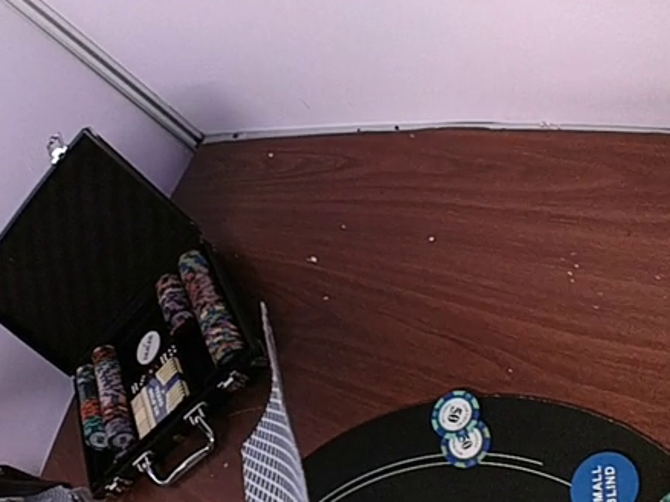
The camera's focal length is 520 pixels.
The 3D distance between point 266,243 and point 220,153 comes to 9.7 inches.
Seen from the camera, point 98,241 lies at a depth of 24.5 inches.
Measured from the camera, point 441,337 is 16.9 inches away.
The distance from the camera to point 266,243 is 24.5 inches.
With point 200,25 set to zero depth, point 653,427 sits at -11.1 inches.
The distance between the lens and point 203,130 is 33.9 inches.
